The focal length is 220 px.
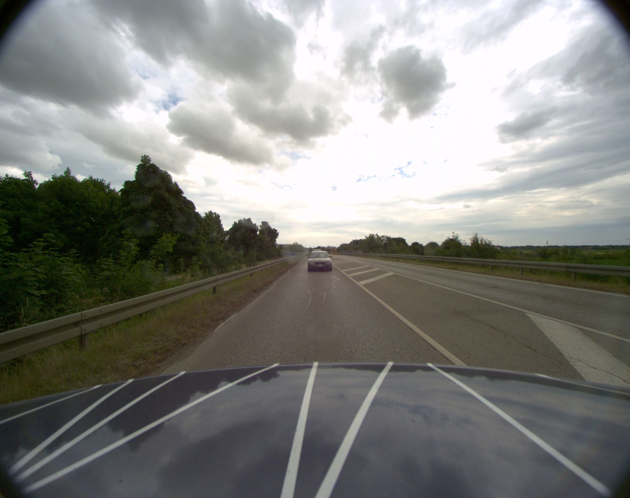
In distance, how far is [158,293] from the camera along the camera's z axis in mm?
7655

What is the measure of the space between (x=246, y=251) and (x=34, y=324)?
32247 mm

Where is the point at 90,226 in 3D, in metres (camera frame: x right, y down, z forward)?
(-17.43, -1.93, 17.09)

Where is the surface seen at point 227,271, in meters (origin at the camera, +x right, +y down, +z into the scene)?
(-5.01, 1.10, 12.44)

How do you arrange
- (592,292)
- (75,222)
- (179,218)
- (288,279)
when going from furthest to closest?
(75,222) > (179,218) > (288,279) > (592,292)

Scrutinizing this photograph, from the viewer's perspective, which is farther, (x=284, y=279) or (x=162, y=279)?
(x=284, y=279)

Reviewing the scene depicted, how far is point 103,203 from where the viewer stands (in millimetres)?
17495

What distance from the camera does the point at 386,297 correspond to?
7.34 metres

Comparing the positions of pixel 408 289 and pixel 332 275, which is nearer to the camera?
pixel 408 289

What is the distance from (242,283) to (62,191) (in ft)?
56.5

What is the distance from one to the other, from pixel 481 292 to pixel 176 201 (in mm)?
16690

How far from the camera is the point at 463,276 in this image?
38.7 ft

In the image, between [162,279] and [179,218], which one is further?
[179,218]

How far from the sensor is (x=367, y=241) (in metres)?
50.0

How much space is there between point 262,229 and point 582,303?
4196 centimetres

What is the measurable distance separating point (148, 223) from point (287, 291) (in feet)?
30.8

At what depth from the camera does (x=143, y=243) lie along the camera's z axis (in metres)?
12.3

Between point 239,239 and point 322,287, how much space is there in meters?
27.6

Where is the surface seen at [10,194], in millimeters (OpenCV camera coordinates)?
(-20580, -3844, 14895)

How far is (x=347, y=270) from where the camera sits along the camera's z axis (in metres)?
16.5

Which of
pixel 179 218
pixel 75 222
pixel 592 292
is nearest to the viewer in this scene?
pixel 592 292

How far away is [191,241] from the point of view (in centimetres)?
1389

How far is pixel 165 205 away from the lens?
12.9m
